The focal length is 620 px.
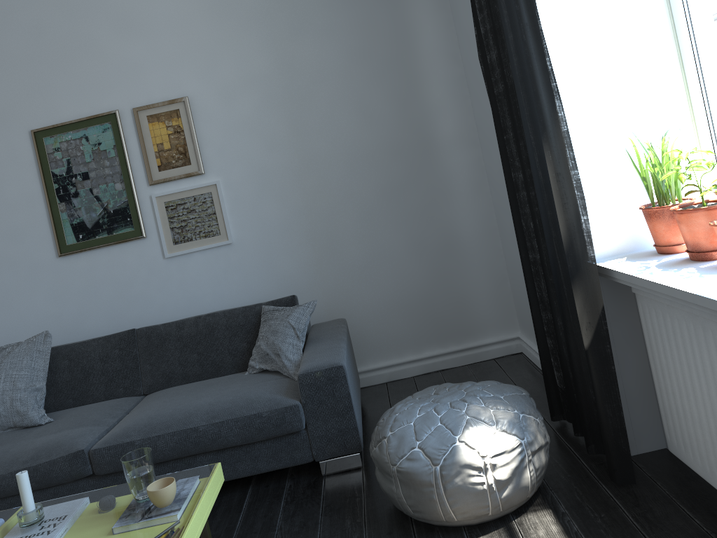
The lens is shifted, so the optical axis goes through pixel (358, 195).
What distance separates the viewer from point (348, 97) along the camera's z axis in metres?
3.90

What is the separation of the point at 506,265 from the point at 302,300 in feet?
4.31

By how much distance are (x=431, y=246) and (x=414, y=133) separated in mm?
723

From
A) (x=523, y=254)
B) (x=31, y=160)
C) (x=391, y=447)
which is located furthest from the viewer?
(x=31, y=160)

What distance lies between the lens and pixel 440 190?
391 centimetres

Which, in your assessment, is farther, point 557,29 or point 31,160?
point 31,160

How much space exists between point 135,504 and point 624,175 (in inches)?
413

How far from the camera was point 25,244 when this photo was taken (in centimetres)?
388

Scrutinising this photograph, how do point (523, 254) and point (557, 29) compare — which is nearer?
point (557, 29)

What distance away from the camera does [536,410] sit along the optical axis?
2342mm

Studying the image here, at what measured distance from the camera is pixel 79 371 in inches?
136

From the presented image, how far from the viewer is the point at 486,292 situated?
3.92 m

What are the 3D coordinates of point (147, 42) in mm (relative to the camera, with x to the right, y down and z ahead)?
(-1329, -963, 3882)

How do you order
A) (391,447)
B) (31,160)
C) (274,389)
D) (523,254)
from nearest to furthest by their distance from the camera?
1. (391,447)
2. (523,254)
3. (274,389)
4. (31,160)

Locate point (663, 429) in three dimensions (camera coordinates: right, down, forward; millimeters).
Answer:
(1172, 898, 2371)

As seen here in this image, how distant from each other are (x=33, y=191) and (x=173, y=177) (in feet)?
2.93

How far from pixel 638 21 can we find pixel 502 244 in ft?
6.02

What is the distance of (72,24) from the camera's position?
3.88 m

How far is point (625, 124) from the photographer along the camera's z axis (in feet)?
7.78

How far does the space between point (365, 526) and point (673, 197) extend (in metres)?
1.64

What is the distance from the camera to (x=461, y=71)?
12.8 feet

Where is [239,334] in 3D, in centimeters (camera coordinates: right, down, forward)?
(-67, 78, 347)
